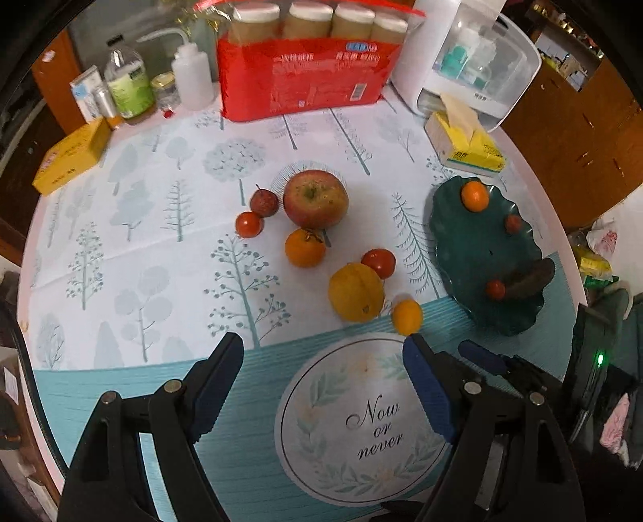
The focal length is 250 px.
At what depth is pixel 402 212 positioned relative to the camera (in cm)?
30.1

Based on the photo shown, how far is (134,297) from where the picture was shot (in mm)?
222

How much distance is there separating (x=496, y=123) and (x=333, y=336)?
0.579 meters

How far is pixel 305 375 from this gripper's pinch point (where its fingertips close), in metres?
0.115

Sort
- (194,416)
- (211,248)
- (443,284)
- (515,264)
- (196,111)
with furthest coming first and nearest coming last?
(196,111) → (515,264) → (443,284) → (211,248) → (194,416)

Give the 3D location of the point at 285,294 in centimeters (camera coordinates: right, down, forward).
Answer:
(-3.5, 2.2, 24.8)

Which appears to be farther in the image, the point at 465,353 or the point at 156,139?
the point at 156,139

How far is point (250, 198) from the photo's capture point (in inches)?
10.98

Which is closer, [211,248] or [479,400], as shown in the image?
[479,400]

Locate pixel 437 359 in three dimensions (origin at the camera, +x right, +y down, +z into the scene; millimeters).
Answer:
(46, 35, 86)

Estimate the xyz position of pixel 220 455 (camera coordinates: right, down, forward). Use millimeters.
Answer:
(-100, 184, 184)

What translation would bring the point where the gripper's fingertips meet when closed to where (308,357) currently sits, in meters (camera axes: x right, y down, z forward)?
(-0.011, 0.048, 0.100)

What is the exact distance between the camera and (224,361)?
0.292ft

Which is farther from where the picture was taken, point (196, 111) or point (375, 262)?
point (196, 111)

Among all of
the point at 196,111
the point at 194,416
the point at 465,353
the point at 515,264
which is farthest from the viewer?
the point at 196,111

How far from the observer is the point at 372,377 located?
0.760ft

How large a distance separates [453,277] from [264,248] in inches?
8.47

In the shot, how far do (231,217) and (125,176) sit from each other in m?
0.210

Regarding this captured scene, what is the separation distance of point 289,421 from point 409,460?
0.475 feet

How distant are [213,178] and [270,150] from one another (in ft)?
0.285

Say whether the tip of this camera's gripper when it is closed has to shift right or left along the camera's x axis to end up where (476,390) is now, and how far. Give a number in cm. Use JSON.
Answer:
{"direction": "right", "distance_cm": 5.4}

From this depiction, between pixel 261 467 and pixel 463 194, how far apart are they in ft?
1.391

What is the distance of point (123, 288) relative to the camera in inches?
8.75

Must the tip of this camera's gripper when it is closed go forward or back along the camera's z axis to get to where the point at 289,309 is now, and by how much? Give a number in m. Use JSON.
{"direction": "forward", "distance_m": 0.113}

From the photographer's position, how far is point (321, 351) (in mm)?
235

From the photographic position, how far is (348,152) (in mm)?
324

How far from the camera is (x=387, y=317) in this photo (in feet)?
0.835
